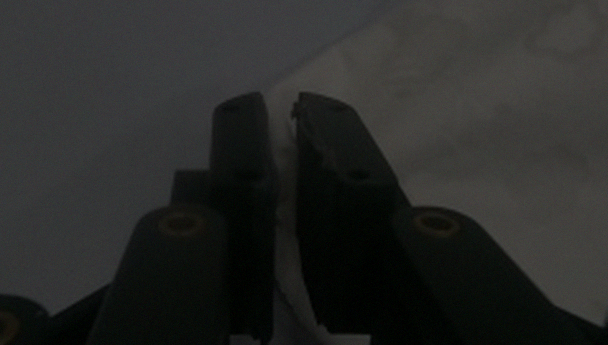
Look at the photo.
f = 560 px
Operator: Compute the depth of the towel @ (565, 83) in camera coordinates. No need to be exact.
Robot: Depth: 123 mm.
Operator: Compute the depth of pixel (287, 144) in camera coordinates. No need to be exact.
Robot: It's roughly 104 mm from the lens.
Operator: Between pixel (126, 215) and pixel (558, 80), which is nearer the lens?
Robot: Pixel (126, 215).
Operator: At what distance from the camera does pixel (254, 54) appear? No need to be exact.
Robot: Somewhere near 120 mm.
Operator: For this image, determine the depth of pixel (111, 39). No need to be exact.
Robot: Pixel (111, 39) sits about 113 mm away.
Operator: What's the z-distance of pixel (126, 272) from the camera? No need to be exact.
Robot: Close to 66 mm.
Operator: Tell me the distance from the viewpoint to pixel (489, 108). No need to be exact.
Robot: Maybe 115 mm.
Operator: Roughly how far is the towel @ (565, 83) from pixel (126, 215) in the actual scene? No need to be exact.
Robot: Around 94 mm.
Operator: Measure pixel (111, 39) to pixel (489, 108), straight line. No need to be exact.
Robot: 78 mm
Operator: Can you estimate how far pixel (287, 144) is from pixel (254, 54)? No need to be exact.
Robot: 26 mm
